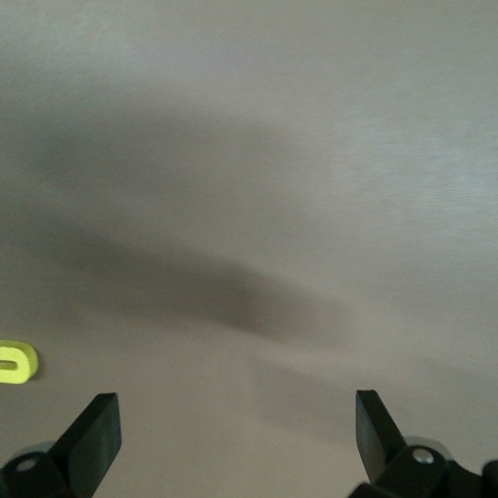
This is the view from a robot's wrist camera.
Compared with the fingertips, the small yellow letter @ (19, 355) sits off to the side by five inches to the left.
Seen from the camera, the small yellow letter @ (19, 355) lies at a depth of nine inches.
